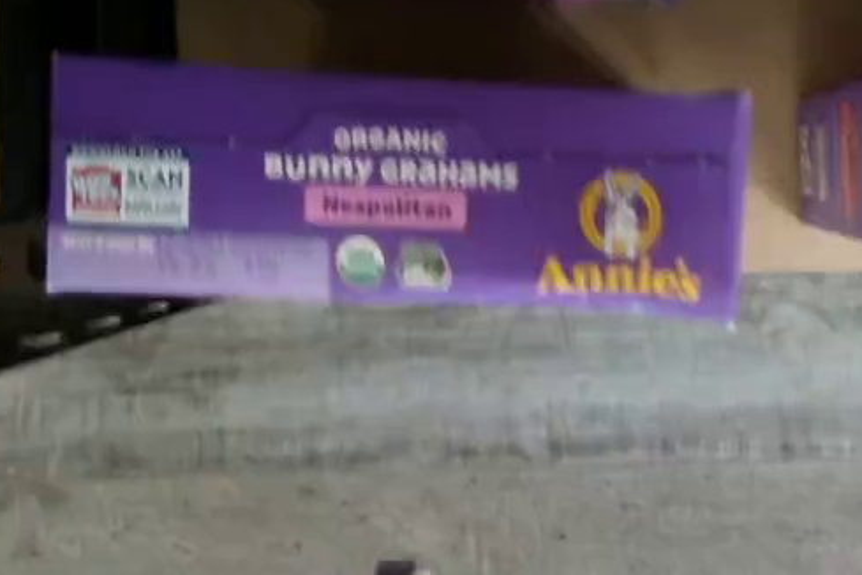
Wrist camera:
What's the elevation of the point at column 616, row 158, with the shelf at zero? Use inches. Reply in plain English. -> Its height is 7.9 in.
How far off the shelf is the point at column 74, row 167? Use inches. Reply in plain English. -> Its height is 7.9 in.
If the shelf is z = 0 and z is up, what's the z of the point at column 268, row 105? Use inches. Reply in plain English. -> Its height is 8.0 in.
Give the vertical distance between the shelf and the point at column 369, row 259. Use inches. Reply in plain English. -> Its height is 8.0 in.
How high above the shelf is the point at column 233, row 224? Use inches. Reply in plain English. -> It's 8.0 in up.
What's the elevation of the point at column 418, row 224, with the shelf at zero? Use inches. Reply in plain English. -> Its height is 8.0 in.
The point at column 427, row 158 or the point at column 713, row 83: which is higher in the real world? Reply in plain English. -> The point at column 427, row 158 is higher.
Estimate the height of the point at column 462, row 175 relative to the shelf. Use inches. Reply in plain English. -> Its height is 8.0 in.
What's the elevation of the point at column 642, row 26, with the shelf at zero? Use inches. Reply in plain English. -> It's 0.0 in up.
